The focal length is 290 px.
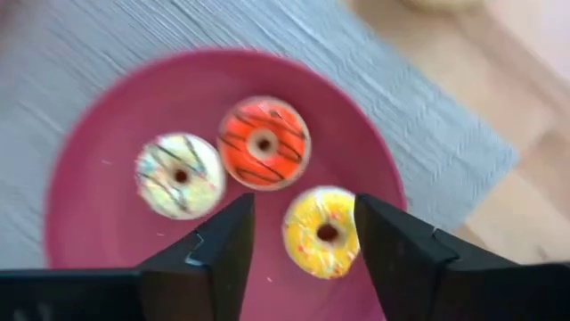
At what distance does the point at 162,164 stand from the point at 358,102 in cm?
12.0

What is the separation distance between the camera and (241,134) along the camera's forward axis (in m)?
0.157

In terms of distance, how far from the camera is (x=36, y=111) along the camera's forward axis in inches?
7.21

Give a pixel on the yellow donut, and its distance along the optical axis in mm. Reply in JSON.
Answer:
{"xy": [322, 231], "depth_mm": 163}

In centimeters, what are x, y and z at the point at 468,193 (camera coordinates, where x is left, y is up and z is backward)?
(-11.4, -2.0, -17.7)

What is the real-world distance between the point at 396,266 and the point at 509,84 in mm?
161

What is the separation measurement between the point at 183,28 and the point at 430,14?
151mm

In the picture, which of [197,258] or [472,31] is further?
[472,31]

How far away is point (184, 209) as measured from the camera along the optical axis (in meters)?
0.159

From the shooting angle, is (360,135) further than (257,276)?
No

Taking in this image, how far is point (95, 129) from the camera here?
0.532 ft

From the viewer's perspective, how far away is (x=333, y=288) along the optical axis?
17.3 centimetres

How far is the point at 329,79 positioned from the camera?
17.7 cm

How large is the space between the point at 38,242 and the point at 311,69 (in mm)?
208

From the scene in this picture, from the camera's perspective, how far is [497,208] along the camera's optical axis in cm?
17.7

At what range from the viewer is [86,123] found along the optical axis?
0.158 metres

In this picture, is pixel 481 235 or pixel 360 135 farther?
pixel 481 235

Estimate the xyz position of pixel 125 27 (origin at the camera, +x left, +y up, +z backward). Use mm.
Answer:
(99, 83, -179)
